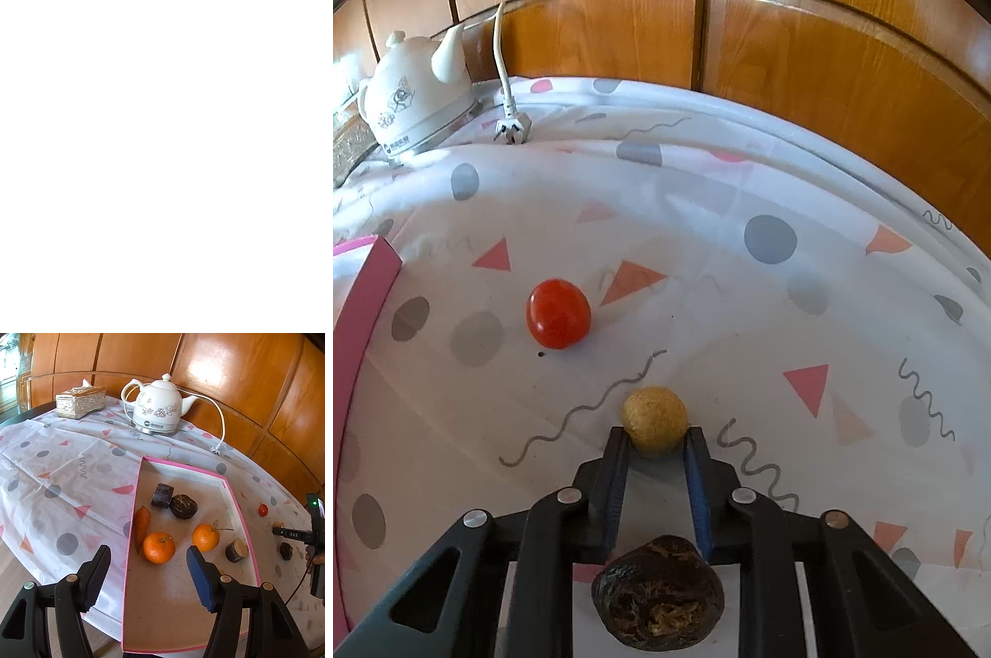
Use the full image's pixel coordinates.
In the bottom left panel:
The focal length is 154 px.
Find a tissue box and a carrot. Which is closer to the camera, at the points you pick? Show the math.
Tissue box: at (80, 402), depth ≈ 39.5 cm
Carrot: at (142, 525), depth ≈ 20.1 cm
Comparison: 20.1 < 39.5
Closer: carrot
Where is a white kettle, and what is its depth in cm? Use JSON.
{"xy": [158, 408], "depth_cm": 36.5}
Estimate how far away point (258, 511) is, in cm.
32.4
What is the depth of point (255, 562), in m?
0.18
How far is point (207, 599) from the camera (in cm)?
6.2
